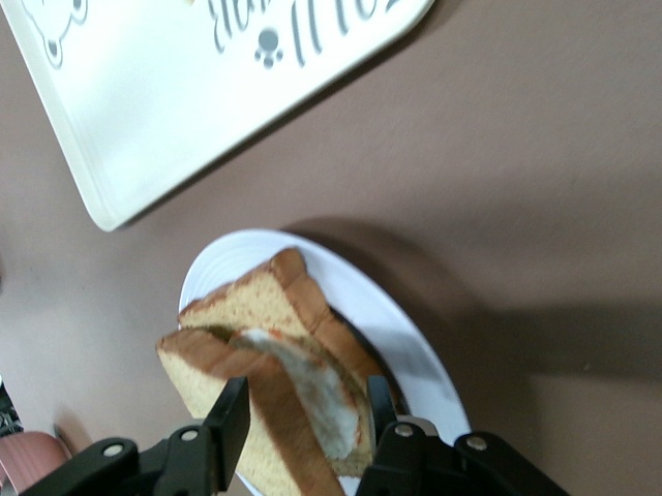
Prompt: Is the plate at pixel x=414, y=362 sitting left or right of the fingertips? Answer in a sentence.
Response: With respect to the fingers, the plate at pixel x=414, y=362 is located on the right.

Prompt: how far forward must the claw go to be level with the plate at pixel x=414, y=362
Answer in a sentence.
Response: The axial distance from the jaws to the plate at pixel x=414, y=362 is 12 millimetres.

